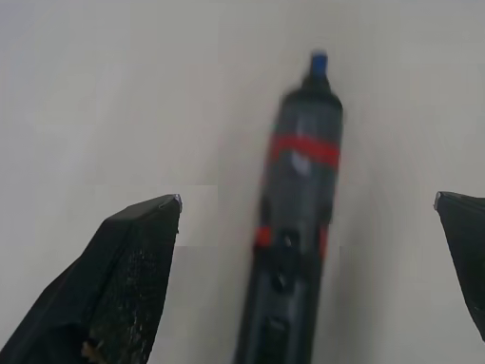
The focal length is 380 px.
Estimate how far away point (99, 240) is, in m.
0.069
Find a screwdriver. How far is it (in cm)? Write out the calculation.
Position in the image: (293, 227)
Edges: (257, 222), (327, 232)
Apparent span = √((327 - 257)² + (232 - 222)²) = 71 px
Physical span ≈ 3.0 cm
Depth = focal length · physical span / apparent span = 380 · 3.0 / 71 = 16.1 cm
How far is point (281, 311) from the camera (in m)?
0.149
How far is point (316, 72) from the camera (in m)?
0.187
